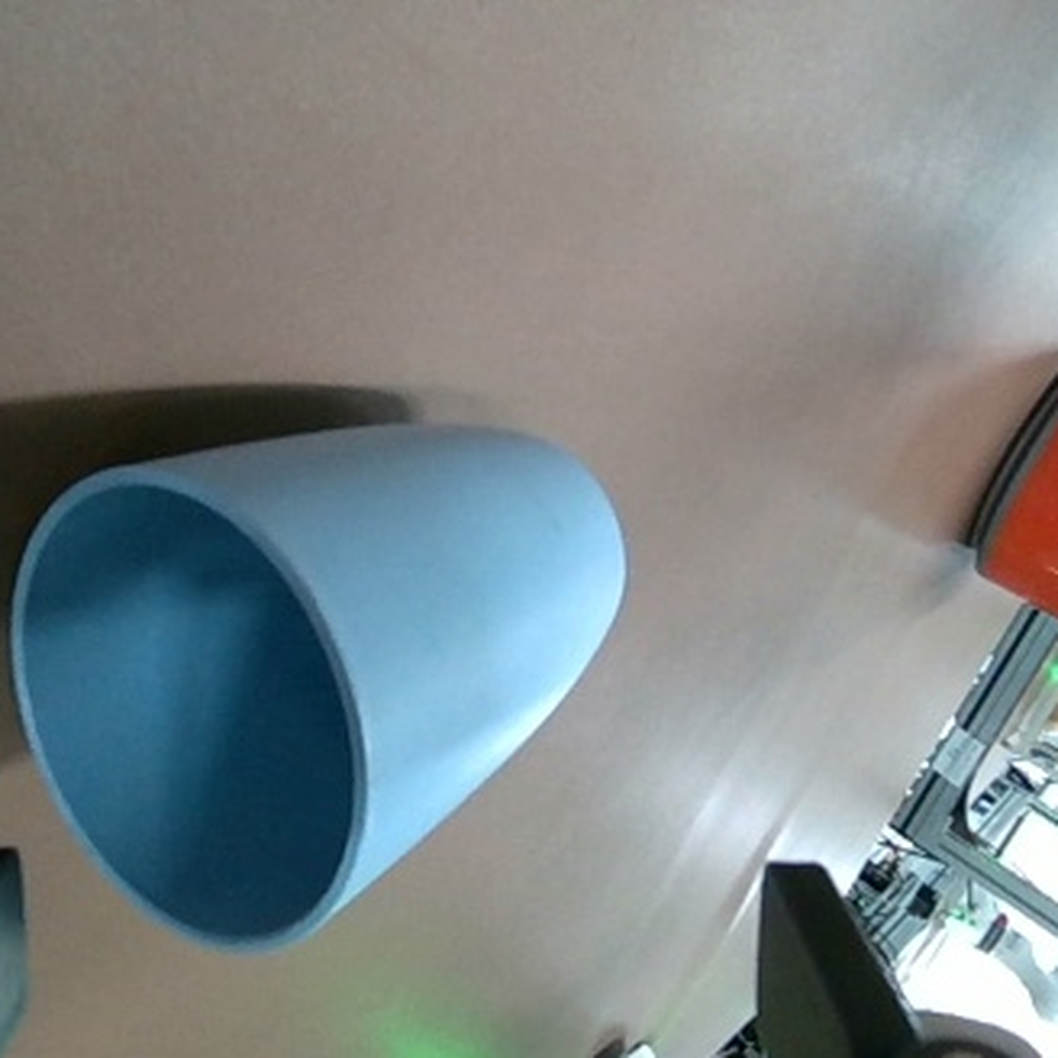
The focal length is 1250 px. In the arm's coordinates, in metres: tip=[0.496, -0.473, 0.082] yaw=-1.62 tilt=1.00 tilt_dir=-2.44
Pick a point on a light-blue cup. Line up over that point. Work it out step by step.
Light-blue cup: at (262, 730)
Where the gripper would land: (60, 622)
Gap right in the picture: about 0.023 m
Gap up in the picture: about -0.039 m
Picture right, in the arm's axes = (cos(yaw), sin(yaw)) = (cos(-1.62), sin(-1.62)) = (-0.049, -0.999)
Picture up, in the arm's axes = (-sin(yaw), cos(yaw)) = (0.999, -0.049)
Move = gap right * picture right + gap up * picture up = 0.023 * (-0.049, -0.999) + (-0.039) * (0.999, -0.049) = (-0.040, -0.021) m
Target = tip + move = (0.496, -0.473) + (-0.040, -0.021) = (0.456, -0.494) m
Length of the move = sqrt((-0.040)^2 + (-0.021)^2) = 0.045 m
Already lined up (within 0.02 m)? 0.045 >= 0.02, so no
